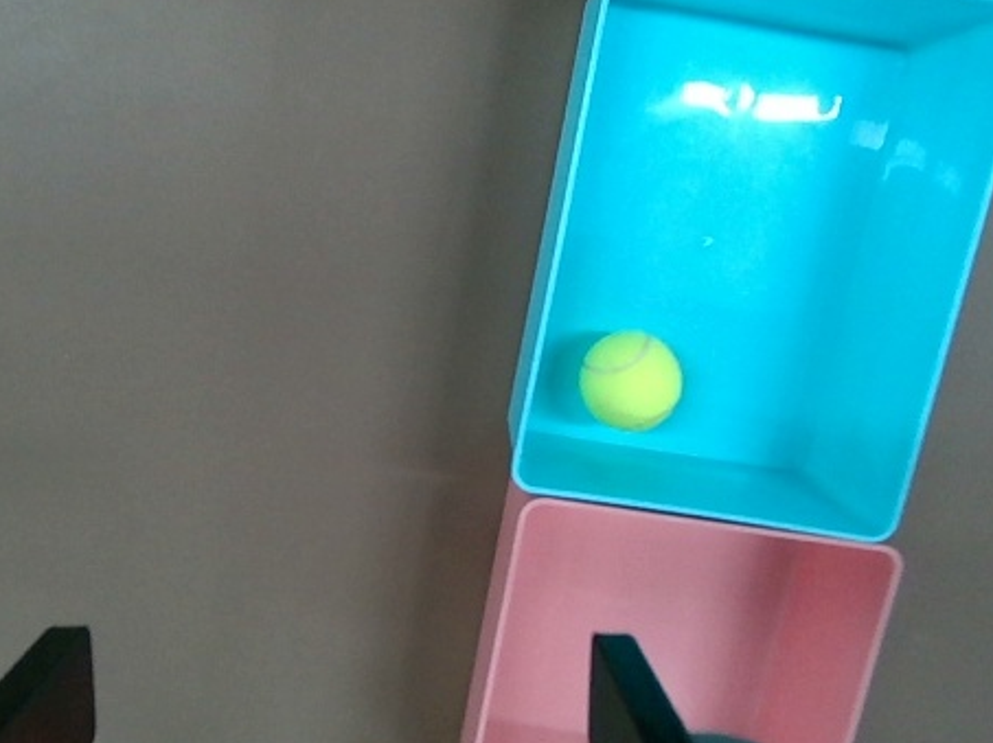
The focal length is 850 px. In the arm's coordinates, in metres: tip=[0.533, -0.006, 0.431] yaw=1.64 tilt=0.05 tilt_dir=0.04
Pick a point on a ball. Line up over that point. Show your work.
Ball: pixel (630, 373)
Spot straight below the gripper: (383, 329)
Error right in the picture ~ 0.158 m
Error up in the picture ~ -0.023 m
Picture right, in the arm's axes = (cos(yaw), sin(yaw)) = (cos(1.64), sin(1.64)) = (-0.069, 0.998)
Picture up, in the arm's axes = (-sin(yaw), cos(yaw)) = (-0.998, -0.069)
Move = error right * picture right + error up * picture up = 0.158 * (-0.069, 0.998) + (-0.023) * (-0.998, -0.069) = (0.012, 0.159) m
New position = tip + move = (0.533, -0.006) + (0.012, 0.159) = (0.545, 0.153) m
Length of the move = sqrt(0.012**2 + 0.159**2) = 0.159 m
Lined up before the move (within 0.02 m)? 0.159 >= 0.02, so no
